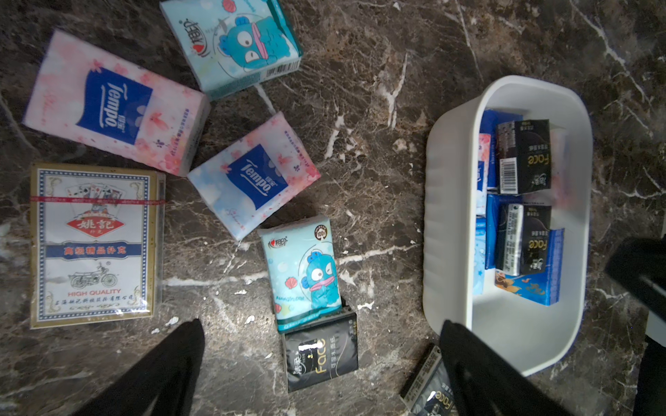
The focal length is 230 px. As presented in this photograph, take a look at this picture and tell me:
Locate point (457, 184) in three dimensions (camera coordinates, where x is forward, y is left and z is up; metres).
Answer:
(0.191, -0.106, 0.013)

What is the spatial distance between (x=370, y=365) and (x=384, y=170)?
18.2cm

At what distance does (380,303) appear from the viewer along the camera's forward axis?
232 mm

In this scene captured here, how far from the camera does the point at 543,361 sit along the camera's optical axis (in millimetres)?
223

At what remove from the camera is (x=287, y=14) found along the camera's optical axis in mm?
188

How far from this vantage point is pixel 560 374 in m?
0.348

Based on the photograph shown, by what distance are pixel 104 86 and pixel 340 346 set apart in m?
0.226

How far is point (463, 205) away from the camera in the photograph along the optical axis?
18.3 cm

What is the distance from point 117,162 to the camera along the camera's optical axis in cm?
15.5

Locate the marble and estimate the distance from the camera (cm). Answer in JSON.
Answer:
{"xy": [378, 108], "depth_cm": 22.1}

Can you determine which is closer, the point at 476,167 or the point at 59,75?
the point at 59,75

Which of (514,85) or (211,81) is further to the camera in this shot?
(514,85)

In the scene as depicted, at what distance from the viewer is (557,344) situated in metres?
0.235

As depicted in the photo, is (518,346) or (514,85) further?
(518,346)

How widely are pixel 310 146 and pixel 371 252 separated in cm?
11.0

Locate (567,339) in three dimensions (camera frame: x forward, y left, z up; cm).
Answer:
(23.4, -24.1, -12.9)

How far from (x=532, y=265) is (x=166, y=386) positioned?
0.942 ft

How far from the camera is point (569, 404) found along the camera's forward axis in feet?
1.176
